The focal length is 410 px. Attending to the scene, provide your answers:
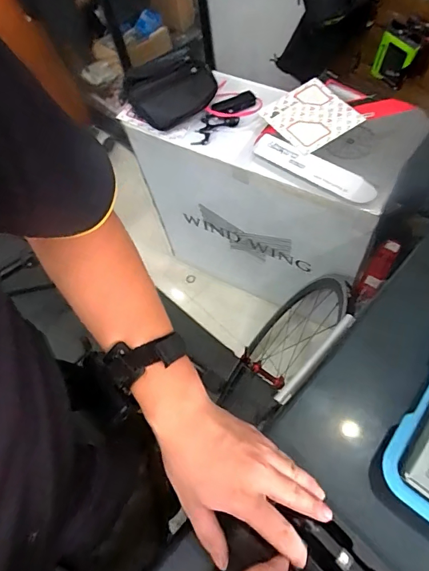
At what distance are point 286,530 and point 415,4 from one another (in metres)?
1.23

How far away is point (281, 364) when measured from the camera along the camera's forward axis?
1.09m

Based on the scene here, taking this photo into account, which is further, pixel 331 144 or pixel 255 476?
pixel 331 144

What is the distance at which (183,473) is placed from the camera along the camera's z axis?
1.190 feet

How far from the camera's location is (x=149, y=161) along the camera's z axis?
1.13 meters

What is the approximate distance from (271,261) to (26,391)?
103.0 cm

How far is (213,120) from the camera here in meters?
0.96

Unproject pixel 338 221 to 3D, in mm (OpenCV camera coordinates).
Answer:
(278, -147, 884)

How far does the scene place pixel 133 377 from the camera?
0.37 meters

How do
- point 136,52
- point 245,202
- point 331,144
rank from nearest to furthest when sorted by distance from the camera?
point 331,144
point 245,202
point 136,52

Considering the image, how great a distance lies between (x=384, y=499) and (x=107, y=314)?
325 millimetres

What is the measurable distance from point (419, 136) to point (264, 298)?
83.5cm

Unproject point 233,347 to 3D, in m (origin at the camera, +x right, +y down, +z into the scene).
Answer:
(0.069, 0.209, 1.419)

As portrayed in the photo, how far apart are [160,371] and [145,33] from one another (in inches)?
56.77

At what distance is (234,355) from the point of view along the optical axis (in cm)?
141.0

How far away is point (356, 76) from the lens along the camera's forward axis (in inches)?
49.98

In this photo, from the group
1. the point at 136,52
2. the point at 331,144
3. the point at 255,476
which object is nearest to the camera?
the point at 255,476

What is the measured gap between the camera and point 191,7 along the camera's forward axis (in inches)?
56.65

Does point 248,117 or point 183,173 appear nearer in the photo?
point 248,117

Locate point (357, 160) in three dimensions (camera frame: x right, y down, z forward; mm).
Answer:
(306, -269, 830)

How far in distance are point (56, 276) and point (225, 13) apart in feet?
4.53

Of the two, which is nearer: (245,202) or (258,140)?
(258,140)

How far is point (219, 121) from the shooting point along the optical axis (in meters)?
0.95
